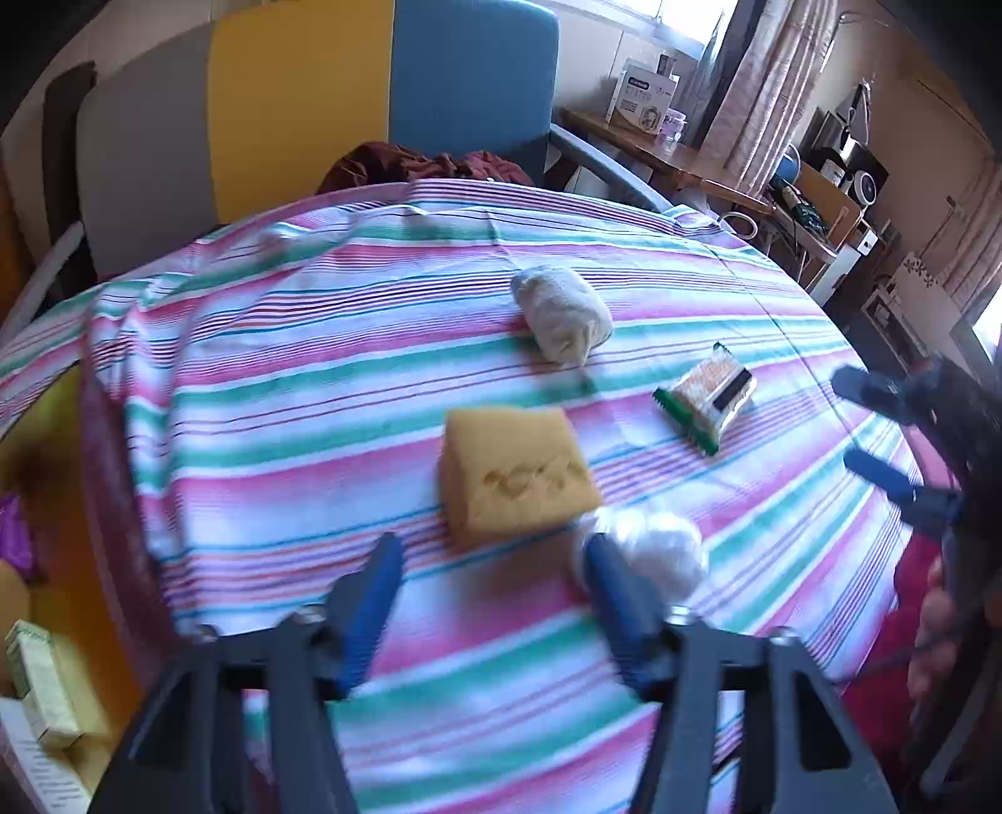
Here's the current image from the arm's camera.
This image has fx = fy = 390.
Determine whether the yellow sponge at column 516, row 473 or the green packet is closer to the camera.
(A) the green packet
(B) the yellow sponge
(B)
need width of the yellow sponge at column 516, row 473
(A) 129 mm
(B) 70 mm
(B)
